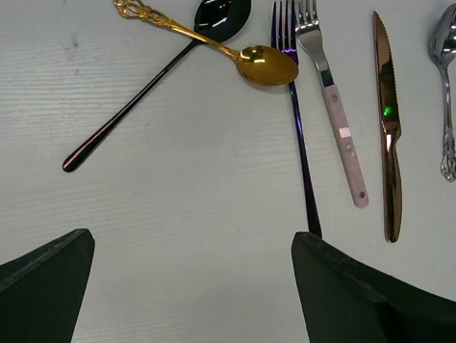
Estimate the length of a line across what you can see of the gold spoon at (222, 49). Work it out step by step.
Physical span ≈ 15.7 cm
Edge pixels: (117, 9), (295, 77)
Apparent span = √((295 - 117)² + (77 - 9)²) = 191 px
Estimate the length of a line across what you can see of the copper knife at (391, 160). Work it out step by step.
Physical span ≈ 20.0 cm
Edge pixels: (384, 26), (396, 240)
Apparent span = √((396 - 384)² + (240 - 26)²) = 214 px
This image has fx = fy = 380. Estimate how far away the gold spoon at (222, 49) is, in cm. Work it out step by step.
Depth = focal length · physical span / apparent span = 380 · 15.7 / 191 = 31.2 cm
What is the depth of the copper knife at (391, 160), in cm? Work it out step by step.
Depth = focal length · physical span / apparent span = 380 · 20.0 / 214 = 35.5 cm
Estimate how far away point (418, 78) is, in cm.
35.7
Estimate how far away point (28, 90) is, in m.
0.297
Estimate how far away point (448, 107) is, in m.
0.361
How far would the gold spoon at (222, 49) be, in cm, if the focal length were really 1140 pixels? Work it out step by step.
Depth = focal length · physical span / apparent span = 1140 · 15.7 / 191 = 93.7 cm
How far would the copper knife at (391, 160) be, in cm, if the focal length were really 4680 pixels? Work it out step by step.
Depth = focal length · physical span / apparent span = 4680 · 20.0 / 214 = 437.4 cm
